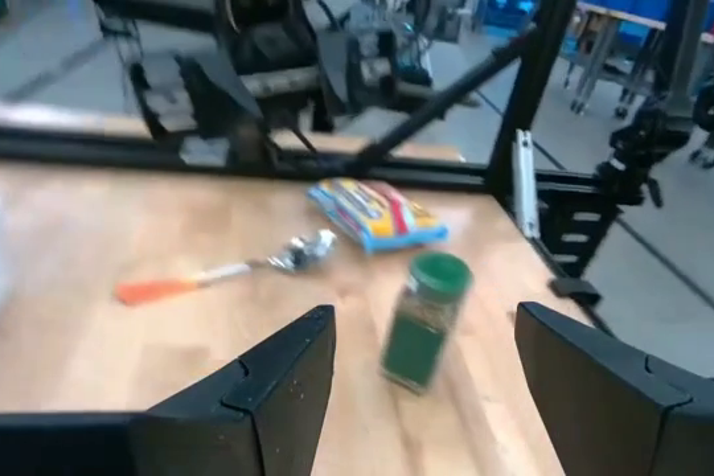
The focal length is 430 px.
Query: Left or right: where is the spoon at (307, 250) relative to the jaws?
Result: left
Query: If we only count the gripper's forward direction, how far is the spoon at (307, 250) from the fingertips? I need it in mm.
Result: 303
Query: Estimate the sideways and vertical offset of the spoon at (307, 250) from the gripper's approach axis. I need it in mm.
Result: left 87, then down 99
